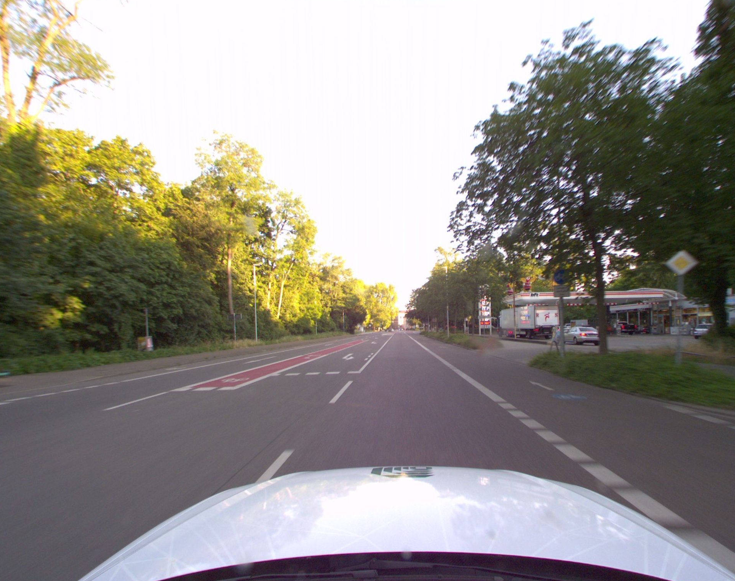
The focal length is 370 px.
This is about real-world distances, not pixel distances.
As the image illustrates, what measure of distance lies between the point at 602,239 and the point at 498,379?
5.11m

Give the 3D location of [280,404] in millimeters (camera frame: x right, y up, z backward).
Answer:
(-1771, -2325, -7649)

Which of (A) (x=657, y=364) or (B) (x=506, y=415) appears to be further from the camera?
(A) (x=657, y=364)

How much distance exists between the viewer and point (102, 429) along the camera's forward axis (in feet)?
20.6

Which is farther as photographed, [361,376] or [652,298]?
[652,298]

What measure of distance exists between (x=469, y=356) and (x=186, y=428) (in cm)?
1563

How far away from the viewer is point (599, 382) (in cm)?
886

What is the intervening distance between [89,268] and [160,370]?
23.3ft

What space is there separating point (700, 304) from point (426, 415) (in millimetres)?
18062

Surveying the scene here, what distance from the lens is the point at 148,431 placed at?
6.00m

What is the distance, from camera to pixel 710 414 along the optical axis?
5759 millimetres

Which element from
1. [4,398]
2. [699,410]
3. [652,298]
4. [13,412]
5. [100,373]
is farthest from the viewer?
[652,298]

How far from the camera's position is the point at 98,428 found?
6341 millimetres

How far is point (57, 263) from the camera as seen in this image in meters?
20.4

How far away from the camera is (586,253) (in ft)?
36.5

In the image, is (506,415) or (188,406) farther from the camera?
(188,406)

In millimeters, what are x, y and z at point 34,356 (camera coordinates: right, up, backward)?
(-15004, -3020, -17999)

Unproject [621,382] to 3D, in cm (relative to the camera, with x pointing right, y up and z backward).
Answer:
(604, -213, -824)

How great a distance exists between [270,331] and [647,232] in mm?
41055

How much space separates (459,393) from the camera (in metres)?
8.22

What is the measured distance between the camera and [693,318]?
39280 mm

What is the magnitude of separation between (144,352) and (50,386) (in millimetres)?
10370

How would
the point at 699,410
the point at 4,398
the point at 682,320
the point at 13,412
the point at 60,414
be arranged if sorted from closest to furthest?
1. the point at 699,410
2. the point at 60,414
3. the point at 13,412
4. the point at 4,398
5. the point at 682,320
